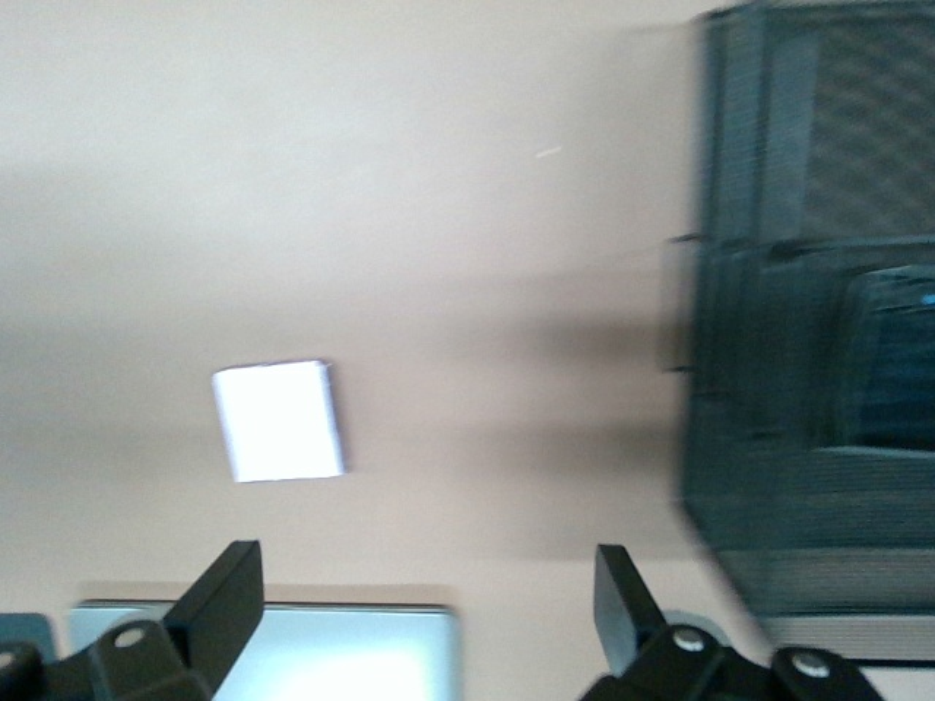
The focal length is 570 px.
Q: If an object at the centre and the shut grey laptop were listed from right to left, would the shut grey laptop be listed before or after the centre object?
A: After.
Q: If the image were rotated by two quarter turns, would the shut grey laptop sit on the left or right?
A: Right.
